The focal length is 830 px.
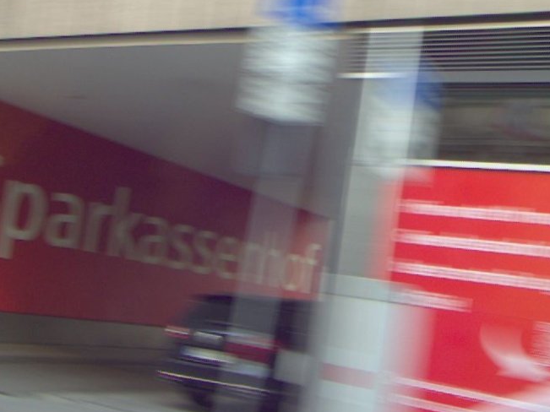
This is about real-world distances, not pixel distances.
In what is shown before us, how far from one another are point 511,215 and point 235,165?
413 inches

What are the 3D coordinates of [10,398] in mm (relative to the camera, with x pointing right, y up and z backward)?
(-3164, -2215, -9858)

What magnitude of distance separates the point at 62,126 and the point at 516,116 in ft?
29.6

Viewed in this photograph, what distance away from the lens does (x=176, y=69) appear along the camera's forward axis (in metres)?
10.5

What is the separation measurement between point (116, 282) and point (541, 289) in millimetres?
11482

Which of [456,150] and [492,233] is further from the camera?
[456,150]

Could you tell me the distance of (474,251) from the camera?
24.1 feet

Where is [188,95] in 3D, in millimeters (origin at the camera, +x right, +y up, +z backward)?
(-1201, 1462, -11817)

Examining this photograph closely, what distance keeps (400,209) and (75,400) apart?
455 cm

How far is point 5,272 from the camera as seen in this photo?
14703 mm

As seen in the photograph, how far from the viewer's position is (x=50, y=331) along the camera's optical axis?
15.6 m

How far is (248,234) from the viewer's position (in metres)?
21.0

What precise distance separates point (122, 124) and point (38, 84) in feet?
7.67

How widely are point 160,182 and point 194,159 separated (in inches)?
44.3

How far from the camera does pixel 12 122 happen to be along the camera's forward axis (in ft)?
48.1

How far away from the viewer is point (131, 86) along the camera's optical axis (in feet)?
38.9

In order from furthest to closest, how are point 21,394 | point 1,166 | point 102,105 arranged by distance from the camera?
1. point 1,166
2. point 102,105
3. point 21,394

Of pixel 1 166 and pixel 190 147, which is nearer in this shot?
pixel 1 166

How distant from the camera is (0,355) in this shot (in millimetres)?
13351

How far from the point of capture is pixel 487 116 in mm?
8826

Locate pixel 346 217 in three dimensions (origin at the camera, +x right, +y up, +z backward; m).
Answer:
(0.69, -0.12, -8.07)

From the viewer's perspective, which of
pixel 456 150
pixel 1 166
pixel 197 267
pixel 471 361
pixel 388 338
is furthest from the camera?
pixel 197 267

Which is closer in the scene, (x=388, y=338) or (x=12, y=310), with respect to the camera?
(x=388, y=338)
